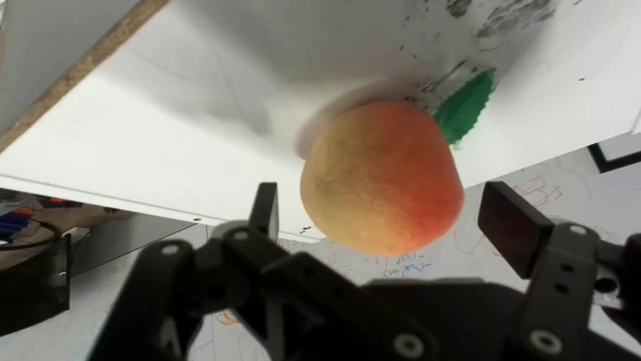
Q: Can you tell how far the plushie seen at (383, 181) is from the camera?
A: 17.1 centimeters
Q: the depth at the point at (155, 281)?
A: 9.0 centimeters
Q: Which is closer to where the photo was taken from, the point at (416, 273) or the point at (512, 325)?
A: the point at (512, 325)
